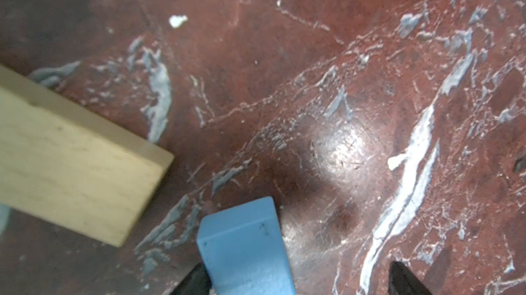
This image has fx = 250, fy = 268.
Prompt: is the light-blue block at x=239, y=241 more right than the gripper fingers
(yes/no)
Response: No

